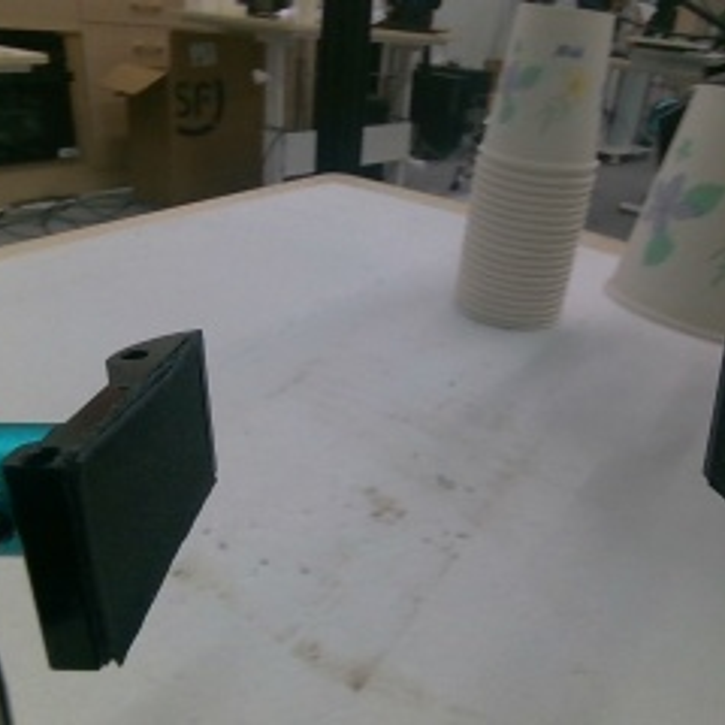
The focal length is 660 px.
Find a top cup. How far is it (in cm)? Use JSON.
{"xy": [545, 110], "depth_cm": 35.9}
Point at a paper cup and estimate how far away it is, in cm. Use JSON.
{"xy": [711, 270], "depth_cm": 22.6}
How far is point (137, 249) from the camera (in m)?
0.470
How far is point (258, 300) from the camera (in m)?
0.412
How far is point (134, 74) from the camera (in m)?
2.466
